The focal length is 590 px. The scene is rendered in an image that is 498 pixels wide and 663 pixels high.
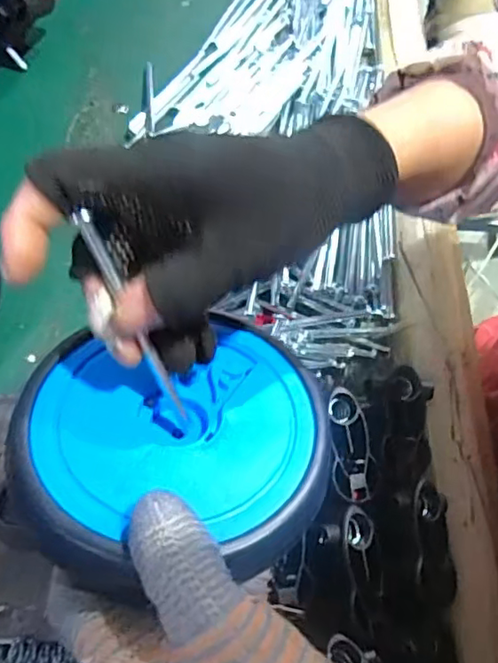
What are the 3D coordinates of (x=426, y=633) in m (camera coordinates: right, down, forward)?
(0.090, 0.152, 0.303)

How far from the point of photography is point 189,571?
19.3 centimetres

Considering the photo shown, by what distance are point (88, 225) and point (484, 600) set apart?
0.912 feet

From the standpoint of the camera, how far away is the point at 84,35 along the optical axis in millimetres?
545

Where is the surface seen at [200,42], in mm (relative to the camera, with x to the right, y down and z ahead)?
(-45, -271, 544)

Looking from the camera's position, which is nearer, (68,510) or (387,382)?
(68,510)

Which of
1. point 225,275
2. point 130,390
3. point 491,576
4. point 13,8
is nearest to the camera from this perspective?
point 225,275

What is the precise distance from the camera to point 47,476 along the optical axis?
0.764 feet

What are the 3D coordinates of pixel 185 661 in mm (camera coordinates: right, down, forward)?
(-19, 100, 188)

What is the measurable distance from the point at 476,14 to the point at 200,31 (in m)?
0.41

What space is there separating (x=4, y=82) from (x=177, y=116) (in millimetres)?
172

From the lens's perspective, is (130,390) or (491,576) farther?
(491,576)

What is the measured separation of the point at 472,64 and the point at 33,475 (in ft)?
0.87

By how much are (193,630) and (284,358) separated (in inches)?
5.14

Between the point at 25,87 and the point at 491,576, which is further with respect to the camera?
the point at 25,87

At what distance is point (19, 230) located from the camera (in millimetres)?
213

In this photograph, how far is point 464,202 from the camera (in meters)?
0.30

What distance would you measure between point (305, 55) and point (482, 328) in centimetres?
28.5

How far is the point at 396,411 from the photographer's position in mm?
338

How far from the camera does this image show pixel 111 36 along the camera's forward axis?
0.55 m

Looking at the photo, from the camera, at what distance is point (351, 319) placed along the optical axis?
0.41 m

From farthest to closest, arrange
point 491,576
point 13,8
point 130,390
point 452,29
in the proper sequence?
point 452,29 > point 13,8 > point 491,576 > point 130,390

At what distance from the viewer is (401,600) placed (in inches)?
12.13
